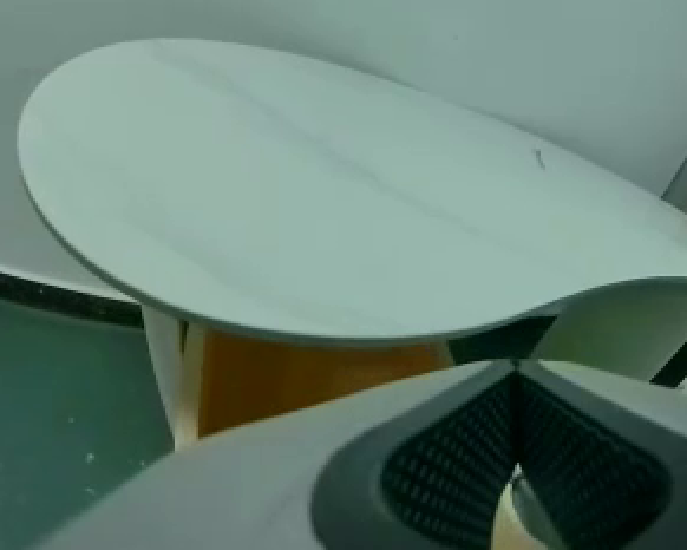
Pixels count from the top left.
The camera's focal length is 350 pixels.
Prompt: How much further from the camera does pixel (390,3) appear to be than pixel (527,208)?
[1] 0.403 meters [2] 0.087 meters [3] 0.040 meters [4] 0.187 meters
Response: [4]

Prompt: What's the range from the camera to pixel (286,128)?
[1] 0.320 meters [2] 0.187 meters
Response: [1]

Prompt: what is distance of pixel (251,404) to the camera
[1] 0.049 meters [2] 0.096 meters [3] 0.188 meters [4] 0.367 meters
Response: [4]

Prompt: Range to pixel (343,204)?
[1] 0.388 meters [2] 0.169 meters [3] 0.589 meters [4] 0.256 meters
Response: [4]

